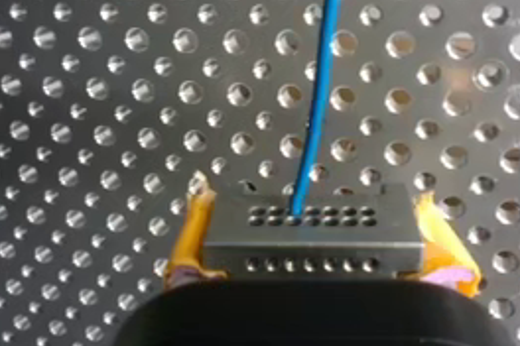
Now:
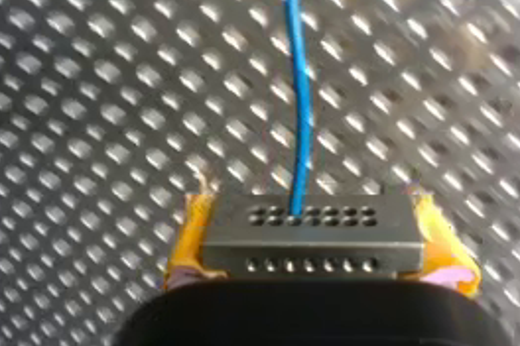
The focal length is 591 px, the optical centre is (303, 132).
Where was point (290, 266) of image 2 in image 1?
moved
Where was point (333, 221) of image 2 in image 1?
on the gripper
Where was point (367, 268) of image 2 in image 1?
moved
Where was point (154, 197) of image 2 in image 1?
hidden
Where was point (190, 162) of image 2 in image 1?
hidden
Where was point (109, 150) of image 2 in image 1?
hidden
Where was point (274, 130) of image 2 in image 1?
hidden
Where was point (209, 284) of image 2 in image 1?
on the gripper
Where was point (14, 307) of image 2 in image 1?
out of view
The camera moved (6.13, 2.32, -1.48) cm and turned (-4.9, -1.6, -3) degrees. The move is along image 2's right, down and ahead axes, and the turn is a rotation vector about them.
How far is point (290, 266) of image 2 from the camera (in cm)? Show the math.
Match in image 1: it moved, so can't triangulate
Depth: about 11.7 cm
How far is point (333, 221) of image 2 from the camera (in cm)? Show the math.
Match in image 1: it moves with the camera, so can't triangulate
Depth: about 12.3 cm
